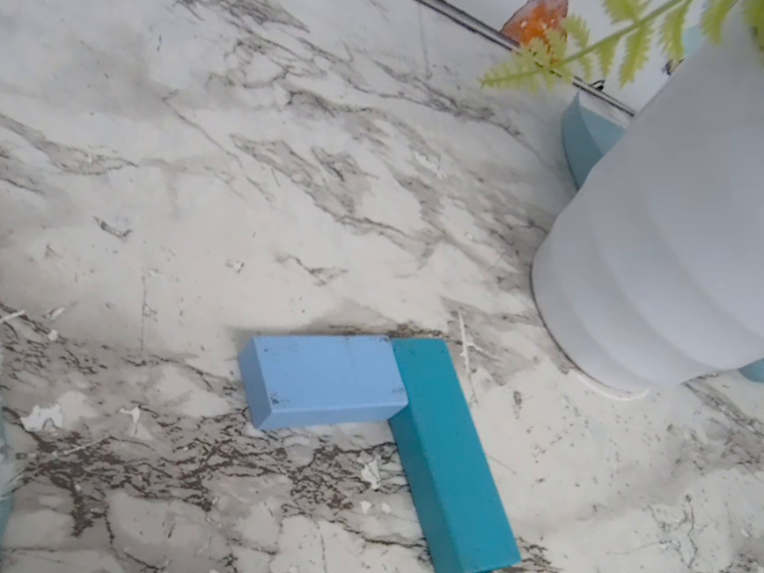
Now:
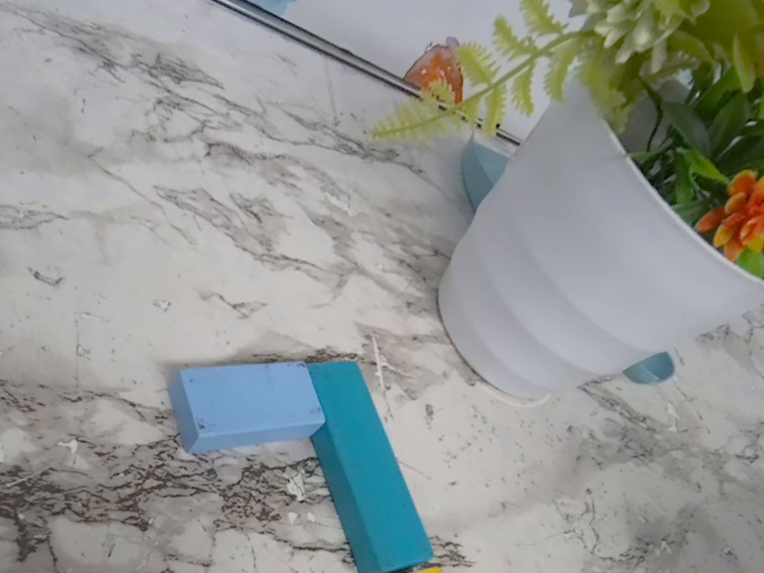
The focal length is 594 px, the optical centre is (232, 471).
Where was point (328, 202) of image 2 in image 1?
[417, 163]
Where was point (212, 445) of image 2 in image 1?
[283, 422]
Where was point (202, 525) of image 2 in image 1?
[269, 510]
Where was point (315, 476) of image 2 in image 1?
[392, 463]
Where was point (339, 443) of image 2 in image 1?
[422, 428]
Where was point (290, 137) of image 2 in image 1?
[377, 89]
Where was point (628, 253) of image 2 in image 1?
out of view
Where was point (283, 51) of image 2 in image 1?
out of view
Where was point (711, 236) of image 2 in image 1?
out of view
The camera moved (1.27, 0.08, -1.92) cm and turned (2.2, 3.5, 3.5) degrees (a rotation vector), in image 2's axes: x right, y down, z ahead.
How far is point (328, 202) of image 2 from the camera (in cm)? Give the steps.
Match in image 1: (417, 163)
Lens distortion: small, but non-square pixels can throw off triangulation
Estimated depth: about 33.5 cm
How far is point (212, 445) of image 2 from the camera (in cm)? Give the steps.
Match in image 1: (283, 422)
Lens distortion: small
Without the rotation = (283, 422) rotated by (-2.2, -3.5, -3.5) degrees = (244, 443)
Disparity in x = 244 - 212 = 32 px
Pixels from centre = 244 - 232 = 12 px
Depth = (focal length * move right - pixels from centre * move ahead) / disparity = (594 * 1.27 - 12 * (-1.92)) / 32 = (754.38 - (-23.04)) / 32 = 777.42 / 32 = 24.3 cm
